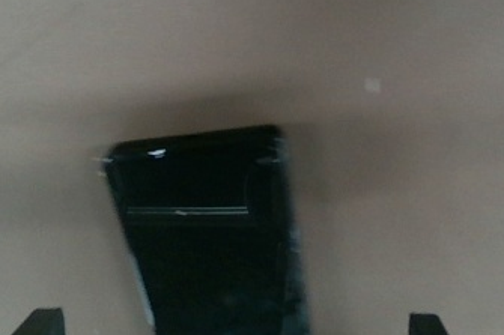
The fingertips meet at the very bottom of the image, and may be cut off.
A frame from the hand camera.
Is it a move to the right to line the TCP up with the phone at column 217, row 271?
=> No.
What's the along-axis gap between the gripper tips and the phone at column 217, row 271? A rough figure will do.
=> 8 cm from the fingertips.
